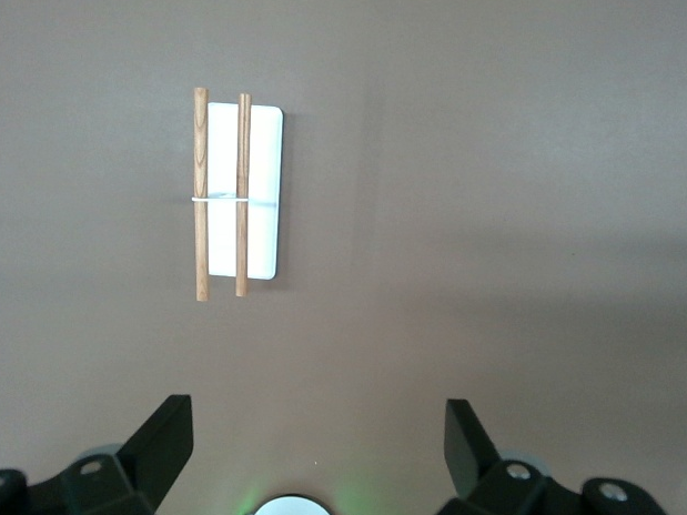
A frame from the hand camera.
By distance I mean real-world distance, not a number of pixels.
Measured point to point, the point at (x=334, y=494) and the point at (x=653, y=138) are 27.7 in apart.
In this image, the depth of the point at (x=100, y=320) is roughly 25.6 in.
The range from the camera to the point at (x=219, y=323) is 25.4 in.
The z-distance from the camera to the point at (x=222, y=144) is 23.2 in.
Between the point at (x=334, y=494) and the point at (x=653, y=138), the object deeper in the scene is the point at (x=334, y=494).
